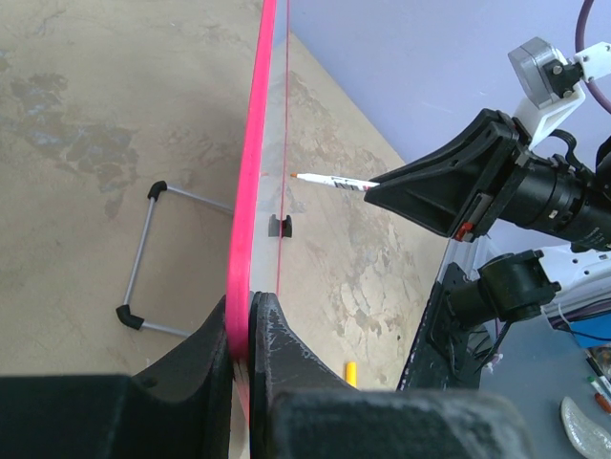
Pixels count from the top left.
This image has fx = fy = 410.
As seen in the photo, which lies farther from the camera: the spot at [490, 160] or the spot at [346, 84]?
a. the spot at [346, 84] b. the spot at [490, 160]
a. the spot at [346, 84]
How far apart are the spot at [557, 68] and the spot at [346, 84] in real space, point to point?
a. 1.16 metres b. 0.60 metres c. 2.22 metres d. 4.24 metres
b. 0.60 metres
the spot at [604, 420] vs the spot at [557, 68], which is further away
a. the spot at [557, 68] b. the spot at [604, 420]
b. the spot at [604, 420]
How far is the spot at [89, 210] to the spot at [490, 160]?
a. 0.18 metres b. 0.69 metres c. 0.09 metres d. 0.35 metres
d. 0.35 metres
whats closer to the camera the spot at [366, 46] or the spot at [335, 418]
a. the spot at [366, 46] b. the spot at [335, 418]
b. the spot at [335, 418]
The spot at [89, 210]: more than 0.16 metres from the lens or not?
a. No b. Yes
b. Yes
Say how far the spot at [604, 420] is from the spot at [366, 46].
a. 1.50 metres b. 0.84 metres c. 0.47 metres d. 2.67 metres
b. 0.84 metres
